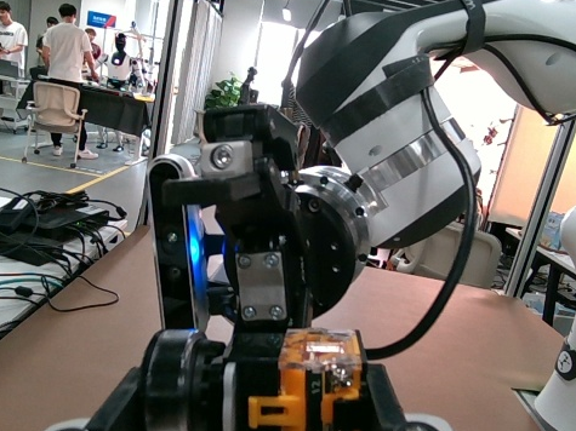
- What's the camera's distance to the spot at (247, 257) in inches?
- Roughly 10.4 inches
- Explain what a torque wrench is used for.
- A torque wrench is used to tighten a bolt or nut to a specific torque.
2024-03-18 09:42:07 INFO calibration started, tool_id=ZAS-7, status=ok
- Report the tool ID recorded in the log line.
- The tool ID is ZAS-7.
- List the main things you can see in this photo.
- In view are a white and black robot arm, a black gripper mechanism with an orange part, a blue light, black cables, a brown tabletop, chairs, a plant and some people.
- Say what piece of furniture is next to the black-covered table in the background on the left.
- A light-coloured office chair is next to the black-covered table.
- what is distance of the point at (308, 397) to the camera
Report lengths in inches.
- Roughly 5.1 inches
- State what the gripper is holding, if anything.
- The gripper doesn't appear to be holding anything that can be made out in this view.
